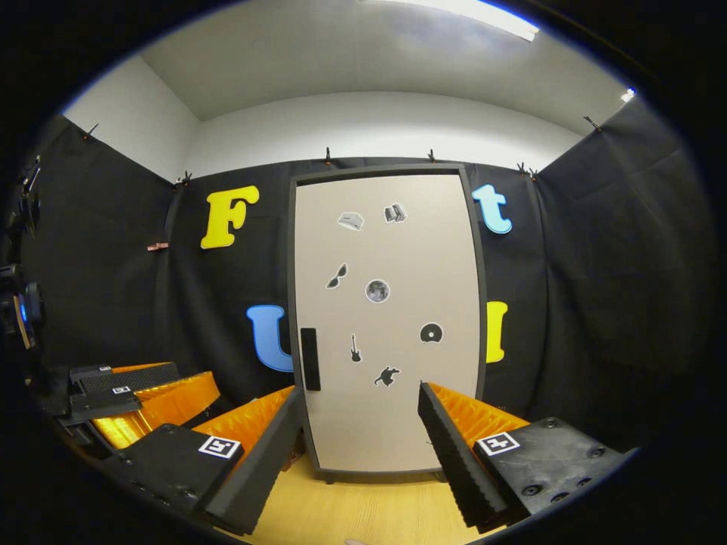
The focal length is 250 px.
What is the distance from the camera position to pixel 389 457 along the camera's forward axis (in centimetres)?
36.4

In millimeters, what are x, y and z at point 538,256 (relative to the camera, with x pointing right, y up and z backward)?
(882, 99, -990)

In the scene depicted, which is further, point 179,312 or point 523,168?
point 523,168

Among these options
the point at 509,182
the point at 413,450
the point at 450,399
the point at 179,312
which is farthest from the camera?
the point at 509,182

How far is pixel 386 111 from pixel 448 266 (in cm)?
138.5

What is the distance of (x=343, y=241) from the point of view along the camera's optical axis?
0.436m

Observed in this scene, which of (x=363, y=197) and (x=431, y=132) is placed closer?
(x=363, y=197)

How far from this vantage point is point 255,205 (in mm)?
964

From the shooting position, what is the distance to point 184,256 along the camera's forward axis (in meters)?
0.902

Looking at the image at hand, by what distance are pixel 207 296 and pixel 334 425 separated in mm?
832

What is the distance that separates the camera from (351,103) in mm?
1244

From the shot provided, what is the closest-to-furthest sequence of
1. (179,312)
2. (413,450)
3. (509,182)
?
(413,450), (179,312), (509,182)

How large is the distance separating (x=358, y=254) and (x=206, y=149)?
1631 mm

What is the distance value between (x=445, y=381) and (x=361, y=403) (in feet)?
0.523

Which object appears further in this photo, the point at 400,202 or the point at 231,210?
the point at 231,210

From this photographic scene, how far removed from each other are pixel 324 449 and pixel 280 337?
0.570 meters

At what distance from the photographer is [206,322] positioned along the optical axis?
86.7cm

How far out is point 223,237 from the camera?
36.83 inches

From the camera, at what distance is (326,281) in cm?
42.7

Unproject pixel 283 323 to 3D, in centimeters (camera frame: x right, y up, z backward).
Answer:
(-30.8, -22.3, -88.2)

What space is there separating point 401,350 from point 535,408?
1134 mm

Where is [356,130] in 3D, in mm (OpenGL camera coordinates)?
(-36, 933, -1184)

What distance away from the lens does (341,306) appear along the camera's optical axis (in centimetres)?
41.8
